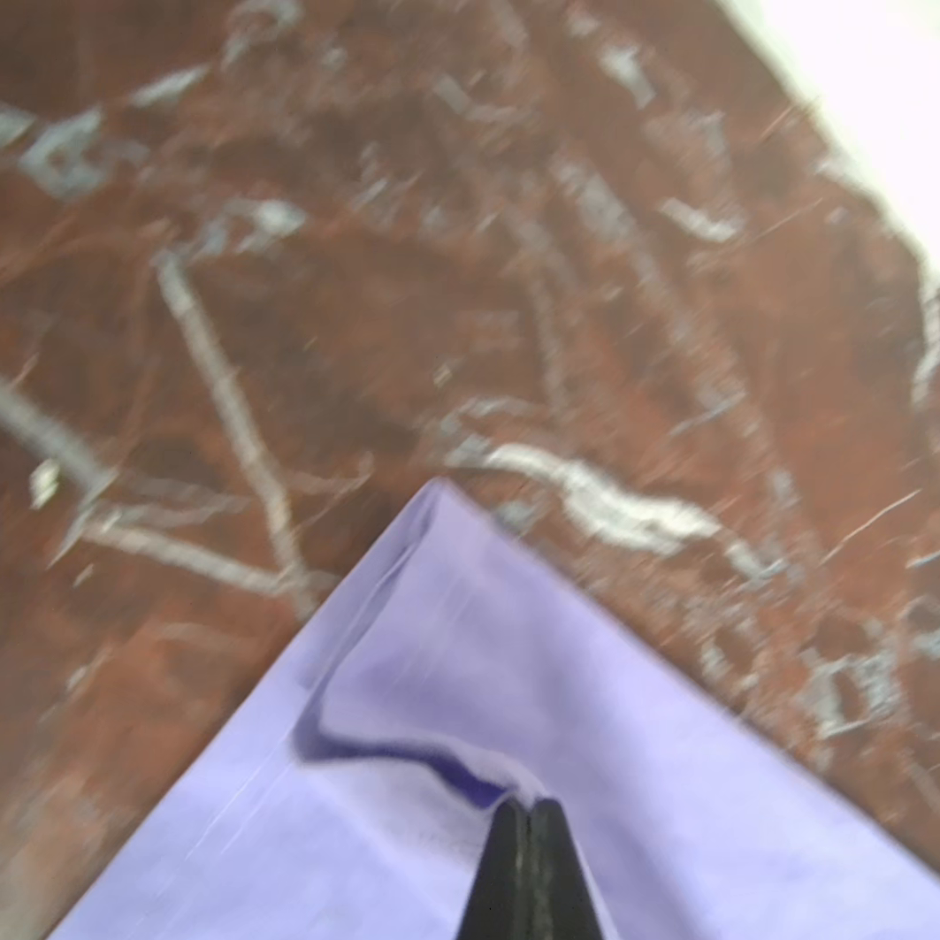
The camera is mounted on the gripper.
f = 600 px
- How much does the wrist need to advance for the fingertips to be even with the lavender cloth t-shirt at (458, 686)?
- 7.4 centimeters
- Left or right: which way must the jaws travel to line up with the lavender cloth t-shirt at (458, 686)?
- left
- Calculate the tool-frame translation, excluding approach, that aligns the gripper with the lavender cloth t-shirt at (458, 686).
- left by 2.0 centimeters / down by 3.8 centimeters
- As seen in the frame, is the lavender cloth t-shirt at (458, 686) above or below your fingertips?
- above
